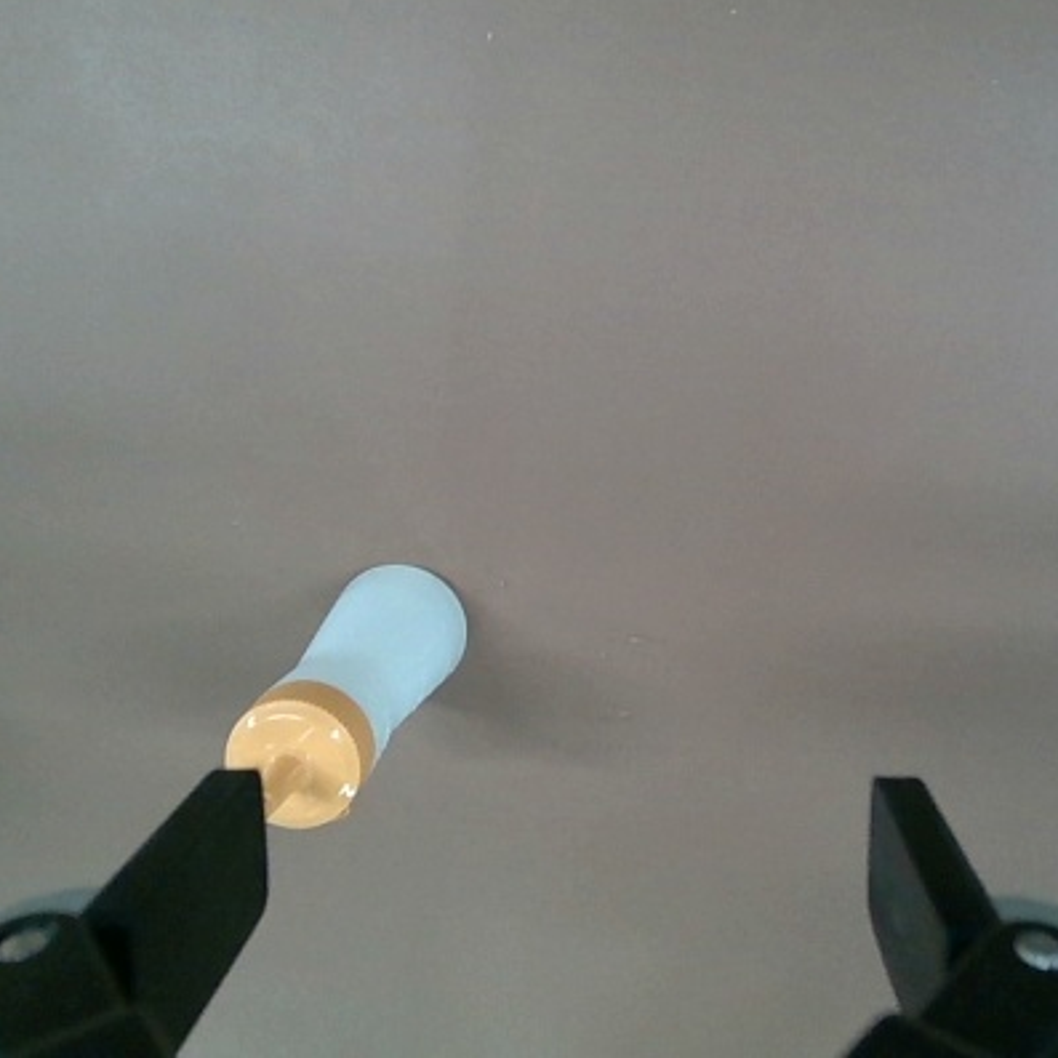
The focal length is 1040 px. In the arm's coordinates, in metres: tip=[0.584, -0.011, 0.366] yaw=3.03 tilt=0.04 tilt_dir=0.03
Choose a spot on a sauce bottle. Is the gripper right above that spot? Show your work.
Sauce bottle: pixel (358, 688)
Spot straight below the gripper: (643, 453)
Error right in the picture ≈ -0.110 m
Error up in the picture ≈ -0.075 m
Picture right, in the arm's axes = (cos(yaw), sin(yaw)) = (cos(3.03), sin(3.03)) = (-0.994, 0.111)
Picture up, in the arm's axes = (-sin(yaw), cos(yaw)) = (-0.111, -0.994)
Move = error right * picture right + error up * picture up = -0.110 * (-0.994, 0.111) + (-0.075) * (-0.111, -0.994) = (0.118, 0.062) m
Goal = tip + move = (0.584, -0.011) + (0.118, 0.062) = (0.702, 0.051) m
Distance to move = sqrt(0.118^2 + 0.062^2) = 0.133 m
Lined up (within 0.02 m)? 0.133 >= 0.02, so no
